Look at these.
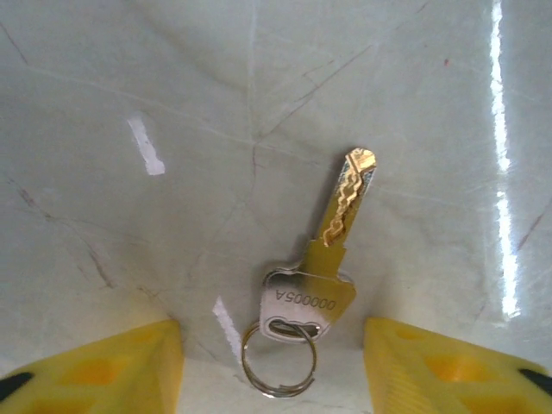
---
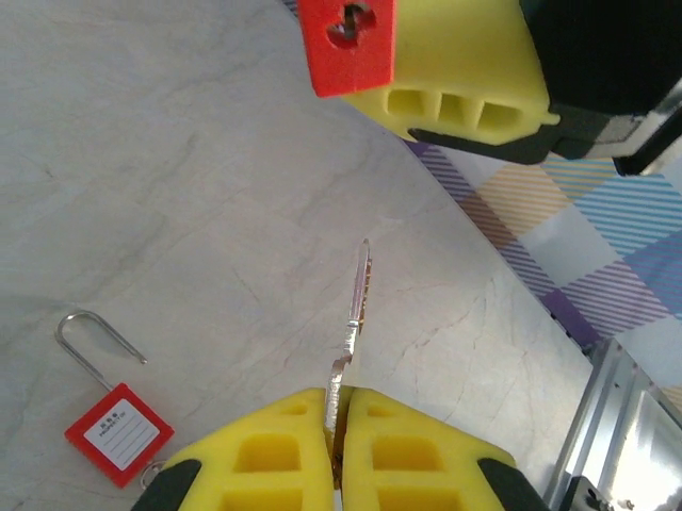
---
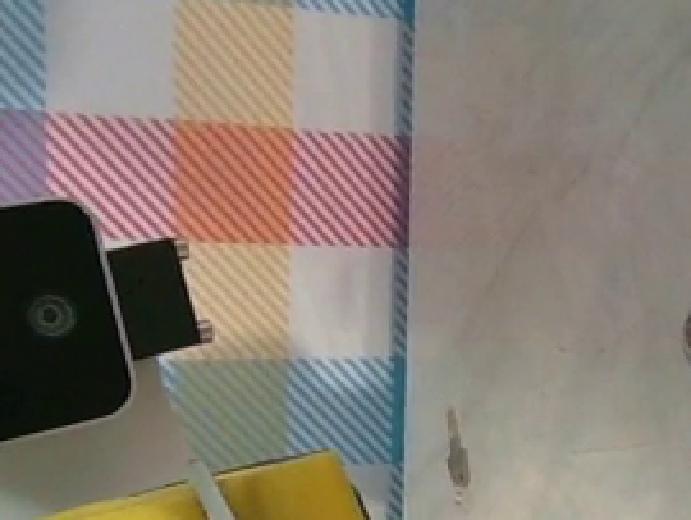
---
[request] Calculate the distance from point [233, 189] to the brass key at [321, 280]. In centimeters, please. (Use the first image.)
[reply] 3.1 cm.
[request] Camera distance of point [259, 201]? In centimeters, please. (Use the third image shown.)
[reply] 77.8 cm.
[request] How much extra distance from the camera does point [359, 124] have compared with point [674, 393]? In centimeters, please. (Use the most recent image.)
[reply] 37.3 cm.
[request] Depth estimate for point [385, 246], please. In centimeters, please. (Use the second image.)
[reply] 43.3 cm.
